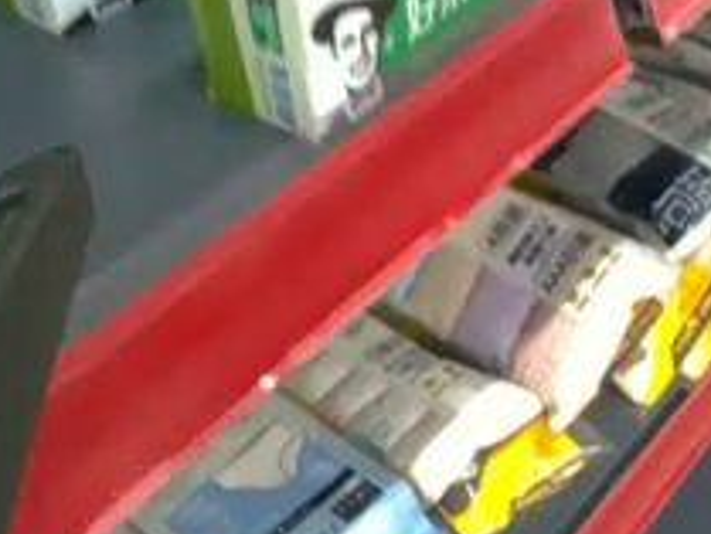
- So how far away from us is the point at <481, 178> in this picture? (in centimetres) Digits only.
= 31.8
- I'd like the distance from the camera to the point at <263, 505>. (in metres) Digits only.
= 0.642
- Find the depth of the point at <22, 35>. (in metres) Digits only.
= 0.333
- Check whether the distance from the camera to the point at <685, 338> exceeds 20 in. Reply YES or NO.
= YES
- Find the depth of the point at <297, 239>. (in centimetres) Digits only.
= 27.7
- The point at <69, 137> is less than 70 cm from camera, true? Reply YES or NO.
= YES
